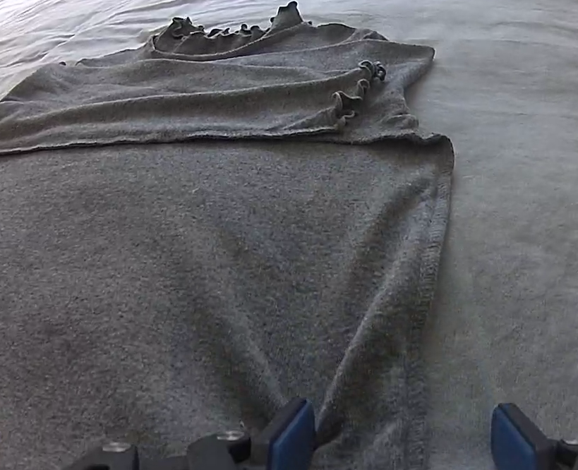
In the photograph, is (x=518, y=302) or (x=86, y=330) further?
(x=86, y=330)

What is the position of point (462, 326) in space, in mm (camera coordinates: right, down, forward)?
(59, 31, 171)

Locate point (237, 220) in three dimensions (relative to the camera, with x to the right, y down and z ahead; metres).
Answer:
(-0.023, -0.007, 0.231)

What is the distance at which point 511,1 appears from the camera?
0.478 meters

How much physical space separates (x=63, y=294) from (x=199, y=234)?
6.6 cm

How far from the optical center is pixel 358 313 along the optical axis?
7.09 inches

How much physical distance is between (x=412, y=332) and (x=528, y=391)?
0.142 feet

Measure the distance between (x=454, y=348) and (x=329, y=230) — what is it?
0.076 meters

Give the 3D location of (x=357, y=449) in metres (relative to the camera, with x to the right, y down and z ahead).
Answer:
(0.018, 0.061, 0.140)

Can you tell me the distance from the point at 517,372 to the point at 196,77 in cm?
30.4

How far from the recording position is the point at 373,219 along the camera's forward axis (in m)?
0.217

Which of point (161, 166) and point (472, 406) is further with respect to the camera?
point (161, 166)

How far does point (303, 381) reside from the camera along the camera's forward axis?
0.531 feet

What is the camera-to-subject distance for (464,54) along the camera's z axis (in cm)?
36.7

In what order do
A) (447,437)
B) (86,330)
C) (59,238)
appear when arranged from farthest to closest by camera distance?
(59,238) > (86,330) > (447,437)

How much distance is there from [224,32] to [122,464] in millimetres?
433

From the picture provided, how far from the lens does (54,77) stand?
1.370ft

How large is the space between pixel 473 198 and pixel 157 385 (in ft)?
0.510

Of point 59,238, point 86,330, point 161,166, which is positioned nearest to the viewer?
point 86,330

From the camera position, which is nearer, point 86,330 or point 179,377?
point 179,377

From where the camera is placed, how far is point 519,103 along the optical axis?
30.2cm

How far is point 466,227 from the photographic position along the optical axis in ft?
0.694

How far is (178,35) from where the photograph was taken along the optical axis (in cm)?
45.5
